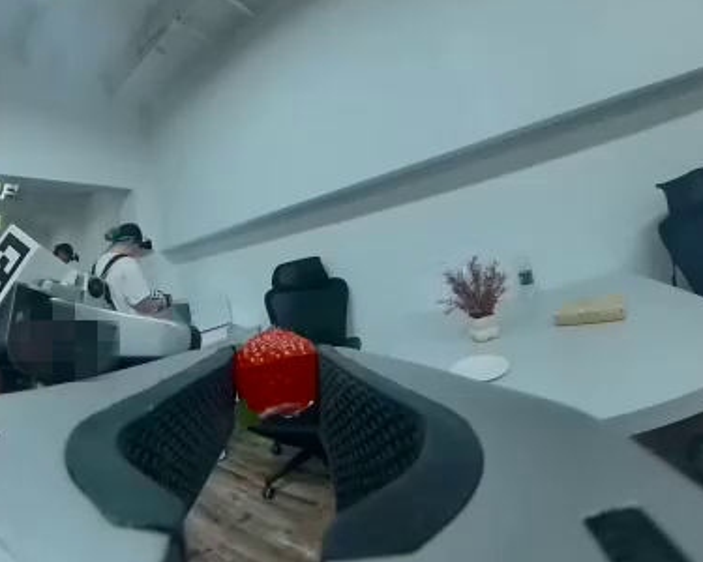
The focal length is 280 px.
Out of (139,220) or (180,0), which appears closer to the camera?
(180,0)

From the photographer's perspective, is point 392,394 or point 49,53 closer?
point 392,394

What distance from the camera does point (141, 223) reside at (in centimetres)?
217.3

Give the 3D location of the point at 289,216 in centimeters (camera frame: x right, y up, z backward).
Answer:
(-40.0, 42.1, -180.2)

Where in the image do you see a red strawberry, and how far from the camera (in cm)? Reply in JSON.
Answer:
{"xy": [276, 373], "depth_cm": 10.5}

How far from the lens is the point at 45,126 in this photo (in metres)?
1.264

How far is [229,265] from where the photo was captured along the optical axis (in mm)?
2100

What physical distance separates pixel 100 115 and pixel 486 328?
3.375m

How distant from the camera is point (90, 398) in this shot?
0.048 metres

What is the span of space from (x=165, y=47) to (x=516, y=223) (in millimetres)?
2885

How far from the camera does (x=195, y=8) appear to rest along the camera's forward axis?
126.5 centimetres

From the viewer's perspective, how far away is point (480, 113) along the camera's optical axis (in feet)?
3.711

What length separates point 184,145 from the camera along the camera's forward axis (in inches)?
76.64

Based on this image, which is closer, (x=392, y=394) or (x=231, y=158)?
(x=392, y=394)

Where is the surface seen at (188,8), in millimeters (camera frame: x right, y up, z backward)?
(-1067, 1918, -1182)

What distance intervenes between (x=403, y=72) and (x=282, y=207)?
102.8 centimetres

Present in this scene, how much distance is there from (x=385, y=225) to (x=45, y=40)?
10.252ft

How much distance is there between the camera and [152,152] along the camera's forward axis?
85.12 inches
